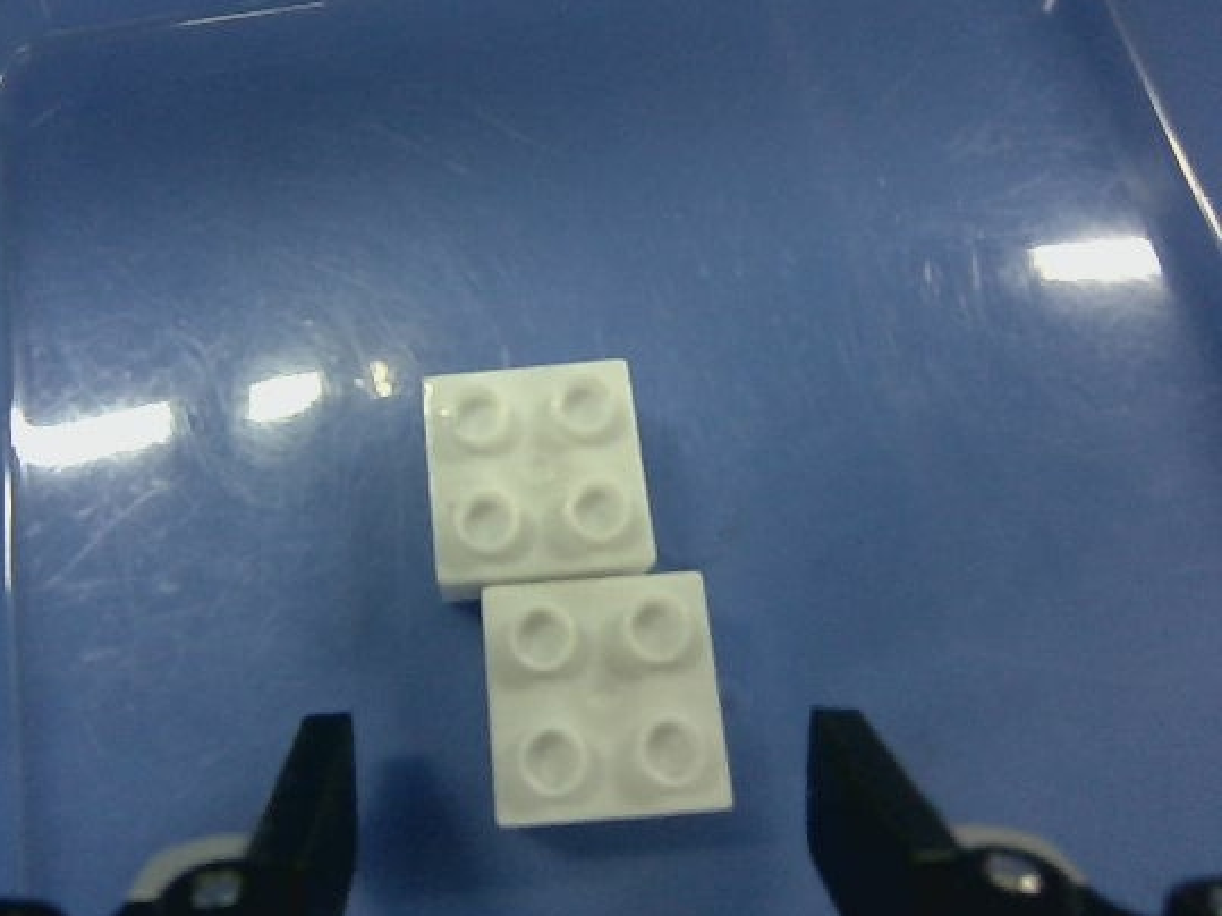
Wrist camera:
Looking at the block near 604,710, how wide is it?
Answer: roughly 3.1 cm
